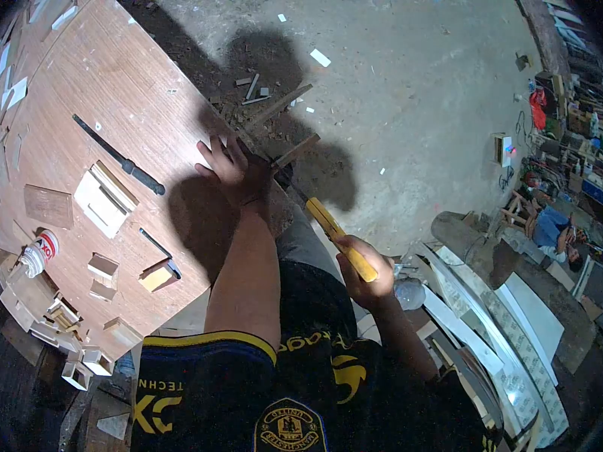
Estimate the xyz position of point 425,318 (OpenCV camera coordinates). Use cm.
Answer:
(112.9, 82.3, 175.4)

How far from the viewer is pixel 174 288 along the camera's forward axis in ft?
1.741

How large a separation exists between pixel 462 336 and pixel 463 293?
0.417 m

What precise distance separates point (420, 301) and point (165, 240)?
201.3 centimetres

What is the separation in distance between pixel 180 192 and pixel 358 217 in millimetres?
1254

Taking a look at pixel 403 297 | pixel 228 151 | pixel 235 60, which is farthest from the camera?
pixel 403 297

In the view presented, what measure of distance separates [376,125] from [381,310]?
3.906ft

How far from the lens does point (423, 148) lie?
137.9cm

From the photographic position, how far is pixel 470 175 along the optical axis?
1.644m

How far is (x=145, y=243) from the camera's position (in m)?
0.457

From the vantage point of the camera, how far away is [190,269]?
0.520m

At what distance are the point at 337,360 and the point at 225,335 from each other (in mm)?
153

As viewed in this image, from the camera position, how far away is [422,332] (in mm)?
1800

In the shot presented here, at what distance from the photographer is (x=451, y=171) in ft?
5.063

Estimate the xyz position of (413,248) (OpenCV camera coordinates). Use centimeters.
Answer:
(93.4, 18.2, 177.3)

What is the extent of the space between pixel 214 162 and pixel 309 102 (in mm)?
896

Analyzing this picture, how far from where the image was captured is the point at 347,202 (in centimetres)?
142.9

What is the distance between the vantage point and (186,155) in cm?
39.8

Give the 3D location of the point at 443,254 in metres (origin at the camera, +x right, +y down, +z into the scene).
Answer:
(1.328, 0.250, 1.858)

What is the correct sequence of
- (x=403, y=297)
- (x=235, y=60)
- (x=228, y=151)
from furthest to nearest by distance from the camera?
(x=403, y=297), (x=235, y=60), (x=228, y=151)

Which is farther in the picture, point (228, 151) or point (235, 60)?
point (235, 60)

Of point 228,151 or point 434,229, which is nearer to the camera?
point 228,151
